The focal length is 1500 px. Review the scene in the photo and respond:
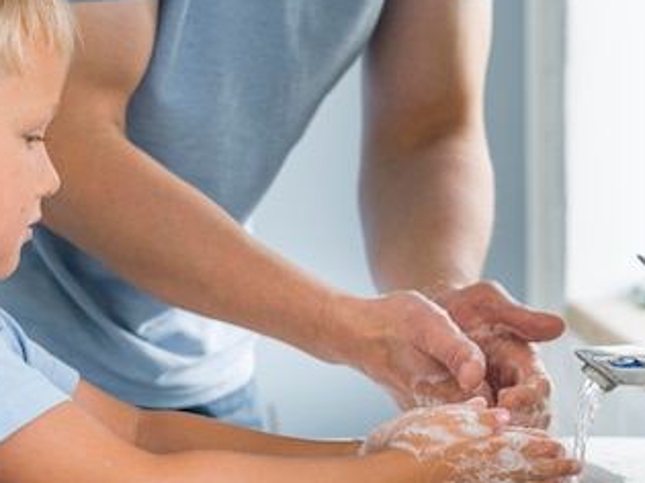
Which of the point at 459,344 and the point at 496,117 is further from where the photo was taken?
the point at 496,117

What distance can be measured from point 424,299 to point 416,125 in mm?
509

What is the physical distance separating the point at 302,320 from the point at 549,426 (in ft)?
0.66

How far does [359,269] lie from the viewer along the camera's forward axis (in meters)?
2.91

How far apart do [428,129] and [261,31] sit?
0.26m

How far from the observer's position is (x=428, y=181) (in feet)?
4.90

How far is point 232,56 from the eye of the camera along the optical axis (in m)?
1.36

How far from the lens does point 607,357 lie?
36.3 inches

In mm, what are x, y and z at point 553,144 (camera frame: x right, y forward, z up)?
(406, 2655, 171)

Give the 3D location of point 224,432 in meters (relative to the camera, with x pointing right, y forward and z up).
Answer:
(-0.07, 1.11, -0.14)

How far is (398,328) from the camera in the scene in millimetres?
1077

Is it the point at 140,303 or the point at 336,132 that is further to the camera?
the point at 336,132

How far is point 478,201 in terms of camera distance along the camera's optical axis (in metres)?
1.48

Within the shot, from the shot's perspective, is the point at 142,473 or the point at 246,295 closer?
the point at 142,473

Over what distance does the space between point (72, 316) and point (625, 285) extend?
4.22 feet

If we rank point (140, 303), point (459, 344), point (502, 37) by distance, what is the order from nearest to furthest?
point (459, 344), point (140, 303), point (502, 37)

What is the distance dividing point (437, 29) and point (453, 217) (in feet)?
0.67

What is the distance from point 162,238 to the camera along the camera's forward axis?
118 cm

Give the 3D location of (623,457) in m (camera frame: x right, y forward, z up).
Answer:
(0.21, 1.08, -0.15)

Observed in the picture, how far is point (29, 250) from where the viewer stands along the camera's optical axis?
1365mm

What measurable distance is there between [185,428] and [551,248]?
1.66 metres

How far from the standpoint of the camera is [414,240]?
1.45 meters

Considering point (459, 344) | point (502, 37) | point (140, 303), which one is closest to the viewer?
point (459, 344)
